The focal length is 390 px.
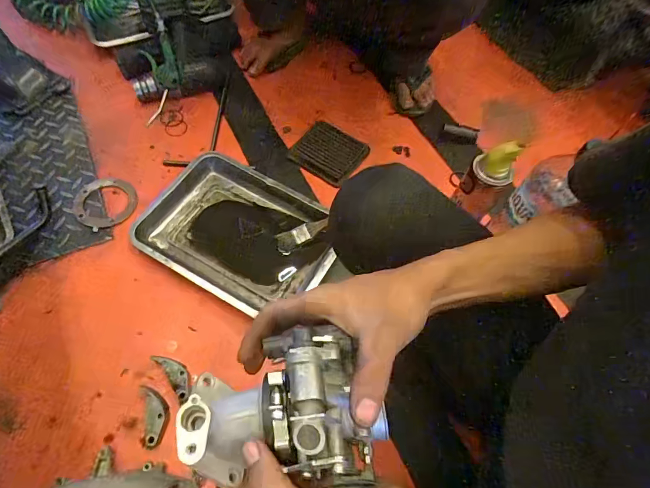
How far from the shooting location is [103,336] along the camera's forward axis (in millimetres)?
634

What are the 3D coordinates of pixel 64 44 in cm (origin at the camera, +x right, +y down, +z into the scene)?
(-66.2, -50.6, 94.1)

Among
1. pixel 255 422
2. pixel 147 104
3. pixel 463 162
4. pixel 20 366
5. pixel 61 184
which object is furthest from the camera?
pixel 463 162

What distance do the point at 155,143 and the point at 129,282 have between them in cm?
34.2

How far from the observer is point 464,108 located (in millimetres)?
958

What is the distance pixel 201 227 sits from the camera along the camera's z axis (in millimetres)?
744

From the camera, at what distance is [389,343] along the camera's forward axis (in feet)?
0.807

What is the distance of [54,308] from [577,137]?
4.027 feet

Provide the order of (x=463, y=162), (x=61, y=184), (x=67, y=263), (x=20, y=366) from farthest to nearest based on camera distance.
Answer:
(x=463, y=162), (x=61, y=184), (x=67, y=263), (x=20, y=366)

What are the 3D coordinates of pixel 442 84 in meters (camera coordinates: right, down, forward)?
(0.282, -0.386, 0.961)

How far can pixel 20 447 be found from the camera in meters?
0.524

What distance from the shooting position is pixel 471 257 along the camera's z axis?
1.042 ft

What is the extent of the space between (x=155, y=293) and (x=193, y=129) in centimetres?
40.5

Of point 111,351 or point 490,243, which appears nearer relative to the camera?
point 490,243

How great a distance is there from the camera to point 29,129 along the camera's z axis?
832 mm

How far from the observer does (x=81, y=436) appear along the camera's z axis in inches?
21.55

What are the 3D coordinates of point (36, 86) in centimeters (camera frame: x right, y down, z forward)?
(-68.6, -37.5, 87.8)

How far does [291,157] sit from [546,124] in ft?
2.132

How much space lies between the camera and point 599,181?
1.110ft

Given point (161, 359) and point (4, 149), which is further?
point (4, 149)

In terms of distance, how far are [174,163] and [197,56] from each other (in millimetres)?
273

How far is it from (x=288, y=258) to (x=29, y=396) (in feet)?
1.516

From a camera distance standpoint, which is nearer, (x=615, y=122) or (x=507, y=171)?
(x=507, y=171)
